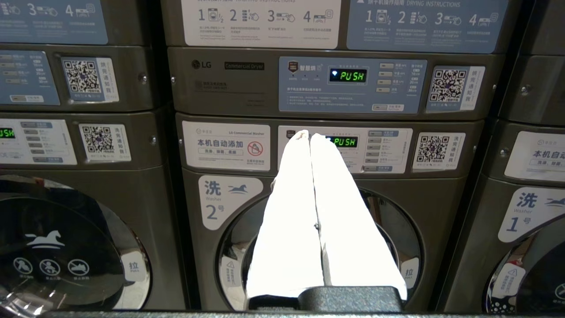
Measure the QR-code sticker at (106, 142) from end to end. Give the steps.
Physical size ≈ 9.5 cm
Edges: (83, 142), (127, 142)
Size in pixels = 127 − 83 = 44 px
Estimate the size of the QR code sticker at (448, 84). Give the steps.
Physical size ≈ 6.3 cm
Edges: (447, 102), (449, 69)
Size in pixels = √((449 − 447)² + (102 − 69)²) = 33 px
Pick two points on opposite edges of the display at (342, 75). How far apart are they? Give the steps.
Physical size ≈ 7.1 cm
Edges: (330, 75), (366, 76)
Size in pixels = √((366 − 330)² + (76 − 75)²) = 36 px
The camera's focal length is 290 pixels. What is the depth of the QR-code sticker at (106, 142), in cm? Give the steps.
Distance = focal length × physical size / size in pixels = 290 × 9.5 / 44 = 62.6 cm
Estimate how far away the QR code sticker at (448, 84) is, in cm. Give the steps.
Distance = focal length × physical size / size in pixels = 290 × 6.3 / 33 = 55.4 cm
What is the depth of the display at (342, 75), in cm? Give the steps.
Distance = focal length × physical size / size in pixels = 290 × 7.1 / 36 = 57.2 cm
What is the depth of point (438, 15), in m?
0.519
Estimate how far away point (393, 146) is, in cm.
62.0
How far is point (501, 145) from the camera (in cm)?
63.2
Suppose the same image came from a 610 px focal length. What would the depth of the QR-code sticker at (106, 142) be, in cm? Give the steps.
Distance = focal length × physical size / size in pixels = 610 × 9.5 / 44 = 131.7 cm
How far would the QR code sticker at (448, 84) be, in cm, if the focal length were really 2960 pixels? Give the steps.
Distance = focal length × physical size / size in pixels = 2960 × 6.3 / 33 = 565.1 cm
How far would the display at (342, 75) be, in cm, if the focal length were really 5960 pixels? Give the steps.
Distance = focal length × physical size / size in pixels = 5960 × 7.1 / 36 = 1175.4 cm
